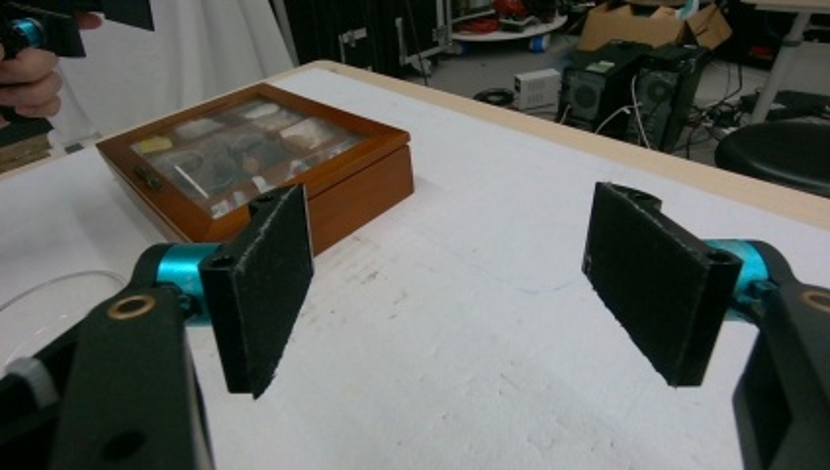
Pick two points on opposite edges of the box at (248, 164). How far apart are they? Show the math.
Actual size ≈ 31.2 cm
Edge pixels: (100, 151), (411, 180)
Size in the image = √((411 − 100)² + (180 − 151)²) = 312 px
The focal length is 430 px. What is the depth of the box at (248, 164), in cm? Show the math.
Depth = focal length × actual size / size in the image = 430 × 31.2 / 312 = 43.0 cm
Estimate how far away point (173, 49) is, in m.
1.61
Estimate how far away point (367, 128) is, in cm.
39.0
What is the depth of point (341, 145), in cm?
38.3
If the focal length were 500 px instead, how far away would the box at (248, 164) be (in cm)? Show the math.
Depth = focal length × actual size / size in the image = 500 × 31.2 / 312 = 50.0 cm
